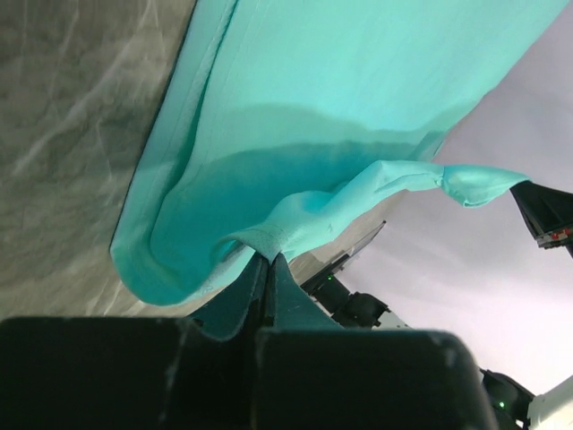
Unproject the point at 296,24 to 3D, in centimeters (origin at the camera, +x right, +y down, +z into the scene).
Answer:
(0.5, -8.1, 14.6)

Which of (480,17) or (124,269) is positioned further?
(480,17)

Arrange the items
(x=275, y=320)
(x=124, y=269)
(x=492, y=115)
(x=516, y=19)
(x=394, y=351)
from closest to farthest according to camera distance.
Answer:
(x=394, y=351), (x=275, y=320), (x=124, y=269), (x=516, y=19), (x=492, y=115)

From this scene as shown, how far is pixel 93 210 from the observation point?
0.451 ft

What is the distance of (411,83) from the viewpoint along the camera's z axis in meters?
0.29

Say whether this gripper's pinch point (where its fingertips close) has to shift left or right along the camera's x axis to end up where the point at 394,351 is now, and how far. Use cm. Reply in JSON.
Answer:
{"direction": "right", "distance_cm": 1.6}

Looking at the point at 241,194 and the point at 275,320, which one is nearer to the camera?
the point at 275,320

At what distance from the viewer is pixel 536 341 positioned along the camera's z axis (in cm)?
78.4

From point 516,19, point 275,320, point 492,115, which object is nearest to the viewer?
point 275,320

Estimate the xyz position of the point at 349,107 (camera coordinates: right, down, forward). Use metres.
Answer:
(0.044, -0.075, 0.239)

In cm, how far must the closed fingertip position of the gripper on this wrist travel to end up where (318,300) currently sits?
61.3

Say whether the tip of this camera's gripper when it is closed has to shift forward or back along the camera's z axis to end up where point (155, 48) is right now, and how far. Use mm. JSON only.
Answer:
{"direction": "back", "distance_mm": 42}

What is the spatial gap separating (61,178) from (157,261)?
78 millimetres

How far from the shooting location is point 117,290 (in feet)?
0.64

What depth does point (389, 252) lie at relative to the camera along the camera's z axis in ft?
3.15

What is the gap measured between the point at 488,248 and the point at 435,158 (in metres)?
0.24

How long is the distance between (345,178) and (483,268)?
0.65 meters

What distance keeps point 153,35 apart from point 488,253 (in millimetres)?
863

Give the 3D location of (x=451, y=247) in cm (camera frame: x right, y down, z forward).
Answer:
(40.2, 7.3, 84.2)

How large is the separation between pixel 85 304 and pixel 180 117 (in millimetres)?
113

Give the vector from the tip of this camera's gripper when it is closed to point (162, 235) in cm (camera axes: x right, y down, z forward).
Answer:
(-5.7, -0.8, 3.1)

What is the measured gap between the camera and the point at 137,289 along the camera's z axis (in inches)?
6.90

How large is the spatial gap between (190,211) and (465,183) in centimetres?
33.0

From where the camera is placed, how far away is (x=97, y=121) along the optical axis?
0.364 feet

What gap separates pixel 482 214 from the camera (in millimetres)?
775

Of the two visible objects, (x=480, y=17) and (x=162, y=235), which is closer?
(x=162, y=235)

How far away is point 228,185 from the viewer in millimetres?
197
